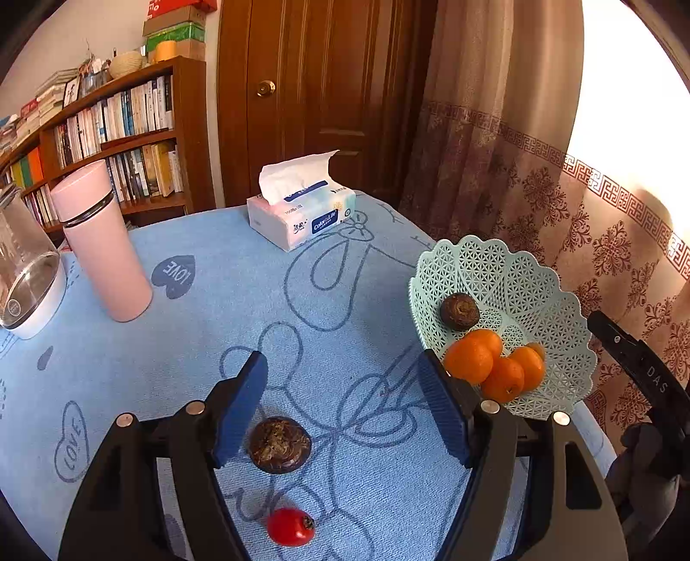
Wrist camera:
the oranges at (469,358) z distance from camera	175 mm.
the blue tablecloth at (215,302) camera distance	250 mm.
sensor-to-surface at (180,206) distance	820 mm.
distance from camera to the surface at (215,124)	843 mm.
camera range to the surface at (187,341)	213 mm.
